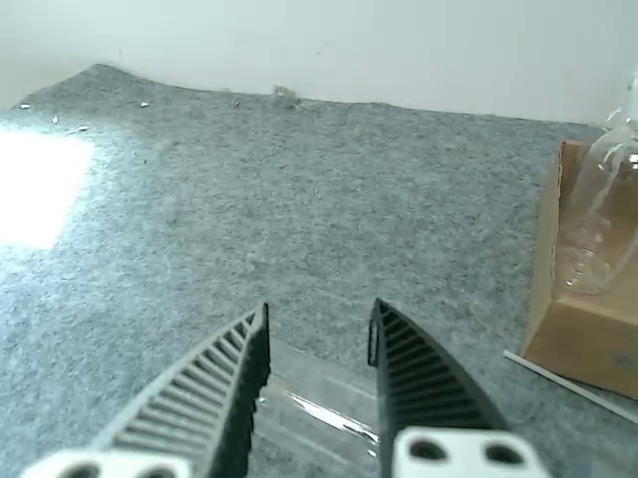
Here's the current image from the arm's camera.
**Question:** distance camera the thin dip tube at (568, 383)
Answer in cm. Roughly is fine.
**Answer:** 27cm.

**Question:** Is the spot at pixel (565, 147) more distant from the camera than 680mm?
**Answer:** No.

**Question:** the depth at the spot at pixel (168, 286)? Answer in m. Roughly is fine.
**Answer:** 0.34m.

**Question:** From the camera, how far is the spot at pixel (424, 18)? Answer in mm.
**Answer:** 501mm.

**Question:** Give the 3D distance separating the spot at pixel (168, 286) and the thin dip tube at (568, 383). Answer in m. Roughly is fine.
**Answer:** 0.28m.

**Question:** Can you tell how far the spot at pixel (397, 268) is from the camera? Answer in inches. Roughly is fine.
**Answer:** 14in.

